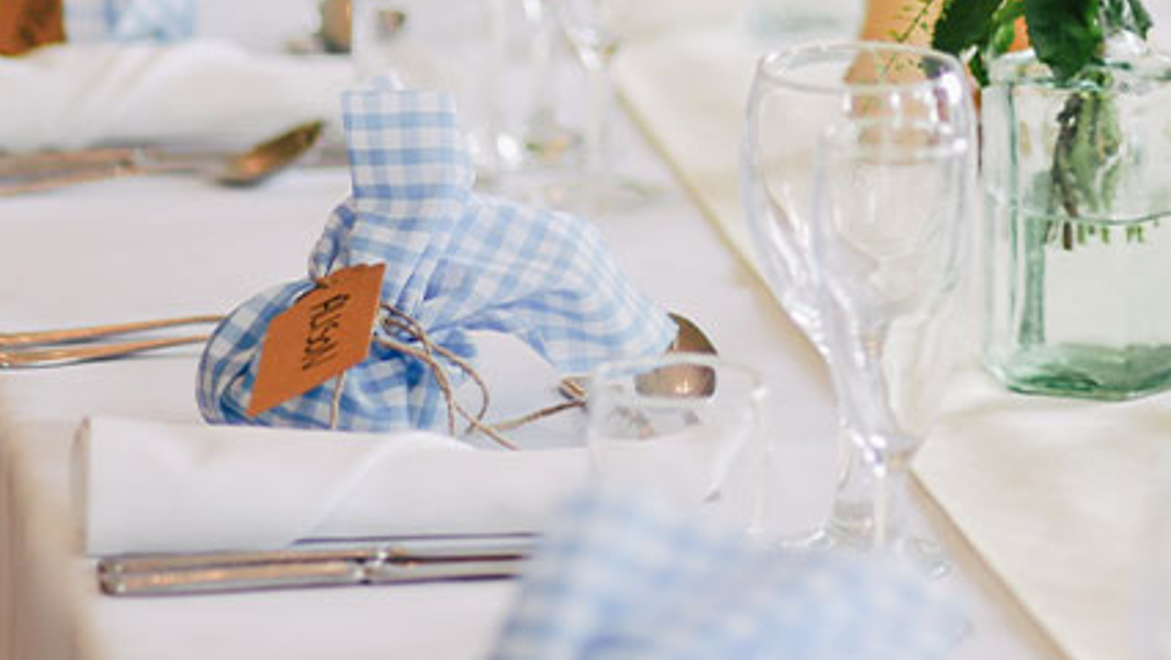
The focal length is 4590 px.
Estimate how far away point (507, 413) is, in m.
1.661
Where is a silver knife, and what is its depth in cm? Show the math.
Position in the image: (314, 565)
Opposite edges: (97, 578), (526, 554)
Size in the image = √((526 − 97)² + (578 − 554)²) = 430 px
Actual size ≈ 14.4 cm
Distance = focal length × actual size ÷ size in the image = 4590 × 14.4 ÷ 430 = 153.7 cm
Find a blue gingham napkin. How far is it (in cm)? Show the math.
Position in the image: (435, 281)
Opposite edges: (210, 334), (608, 246)
Size in the image = √((608 − 210)² + (334 − 246)²) = 408 px
Actual size ≈ 14.5 cm
Distance = focal length × actual size ÷ size in the image = 4590 × 14.5 ÷ 408 = 163.1 cm
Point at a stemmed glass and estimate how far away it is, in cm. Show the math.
Position in the image: (793, 185)
Opposite edges: (804, 543), (845, 42)
Size in the image = √((845 − 804)² + (543 − 42)²) = 503 px
Actual size ≈ 16.6 cm
Distance = focal length × actual size ÷ size in the image = 4590 × 16.6 ÷ 503 = 151.5 cm
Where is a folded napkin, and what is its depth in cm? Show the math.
Position in the image: (300, 488)
Opposite edges: (75, 488), (581, 482)
Size in the image = √((581 − 75)² + (488 − 482)²) = 506 px
Actual size ≈ 16.9 cm
Distance = focal length × actual size ÷ size in the image = 4590 × 16.9 ÷ 506 = 153.3 cm
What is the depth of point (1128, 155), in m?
1.704
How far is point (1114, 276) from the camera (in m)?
1.709
